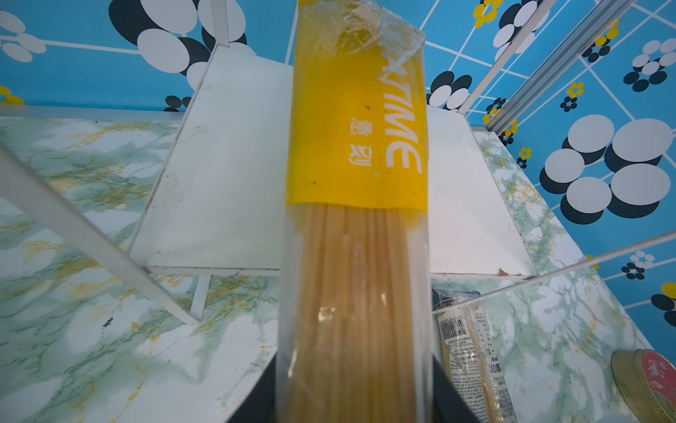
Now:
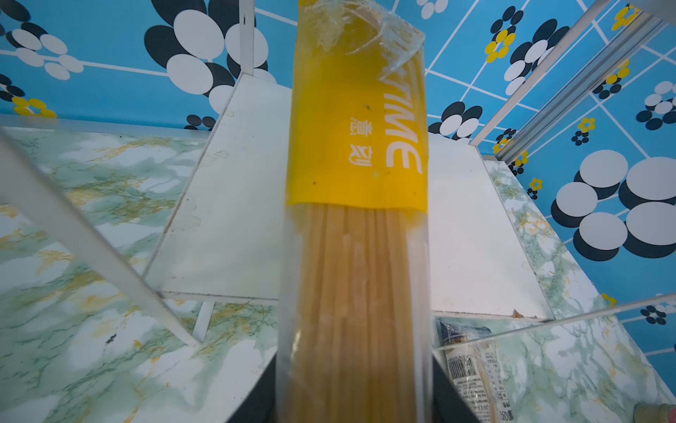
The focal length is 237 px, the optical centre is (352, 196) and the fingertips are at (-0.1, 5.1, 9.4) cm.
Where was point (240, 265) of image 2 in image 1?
[226, 238]
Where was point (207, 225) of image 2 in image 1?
[189, 200]
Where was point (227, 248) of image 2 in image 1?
[212, 222]
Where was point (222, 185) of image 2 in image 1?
[203, 161]
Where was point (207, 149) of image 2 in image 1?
[184, 126]
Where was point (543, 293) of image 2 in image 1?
[529, 254]
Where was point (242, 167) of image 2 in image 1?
[223, 142]
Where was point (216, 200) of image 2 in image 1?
[197, 176]
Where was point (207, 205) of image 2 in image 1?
[188, 181]
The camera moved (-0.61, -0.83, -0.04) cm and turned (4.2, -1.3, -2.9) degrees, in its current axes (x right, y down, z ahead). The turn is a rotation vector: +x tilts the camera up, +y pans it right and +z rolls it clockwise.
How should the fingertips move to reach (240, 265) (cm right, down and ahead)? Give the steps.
Same point in image 1: (226, 238)
Lens distortion: small, but non-square pixels can throw off triangulation
Depth ≈ 13.7 cm
Right of the camera ≈ -6.5 cm
Down from the camera ≈ 3.7 cm
Offset = (right, down, depth) - fingertips = (-6.5, 3.7, 13.7) - (-0.1, 5.1, 9.4) = (-6.4, -1.4, 4.3) cm
Would the fingertips close on that exact spot? no
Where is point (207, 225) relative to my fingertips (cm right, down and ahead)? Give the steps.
Same point in image 1: (189, 200)
Lens distortion: small, but non-square pixels can throw off triangulation
Depth ≈ 14.3 cm
Right of the camera ≈ -8.8 cm
Down from the camera ≈ 1.6 cm
Offset = (right, down, depth) - fingertips = (-8.8, 1.6, 14.3) - (-0.1, 5.1, 9.4) = (-8.7, -3.5, 4.9) cm
Would the fingertips close on that exact spot? no
